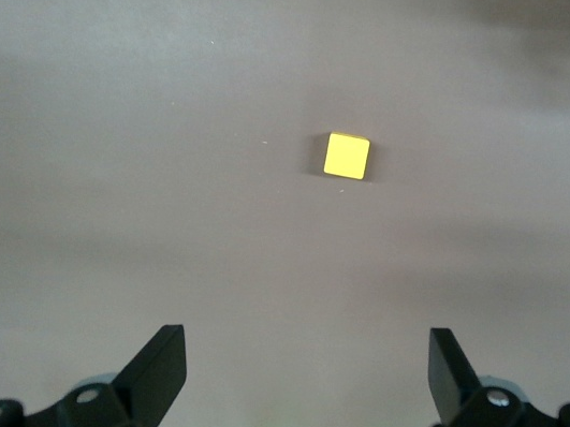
Relative to my fingertips, how far to the side is the yellow block?
Laterally, the yellow block lies away from the gripper tips by 0.025 m to the right.
Operator here: in the gripper camera, should I jog up or down to aim at the yellow block?
For the fingers to point right at the yellow block, the wrist-cam view says move up.
How far ahead of the fingertips, along the approach axis, is the yellow block?
The forward distance from the fingertips along the gripper's pointing direction to the yellow block is 0.362 m.
